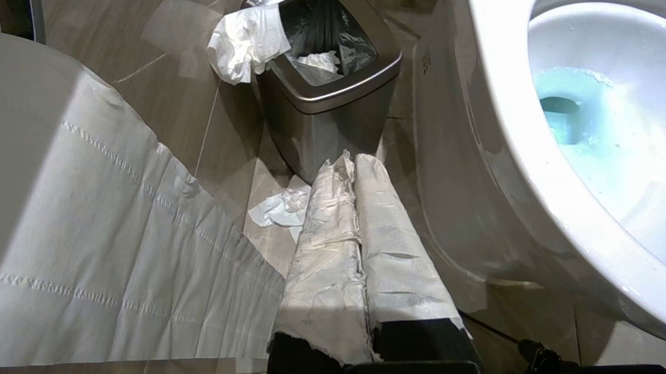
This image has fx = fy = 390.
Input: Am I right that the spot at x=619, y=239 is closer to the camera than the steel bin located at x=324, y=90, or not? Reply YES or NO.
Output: YES
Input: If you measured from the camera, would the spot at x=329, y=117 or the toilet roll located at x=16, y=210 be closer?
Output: The toilet roll located at x=16, y=210
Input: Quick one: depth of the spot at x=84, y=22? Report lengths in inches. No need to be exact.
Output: 11 inches
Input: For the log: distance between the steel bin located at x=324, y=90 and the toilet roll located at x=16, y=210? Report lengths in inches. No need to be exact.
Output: 18 inches
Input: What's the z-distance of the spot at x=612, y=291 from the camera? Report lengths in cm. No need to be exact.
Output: 31 centimeters
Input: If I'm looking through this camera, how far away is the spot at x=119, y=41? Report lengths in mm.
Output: 313 millimeters
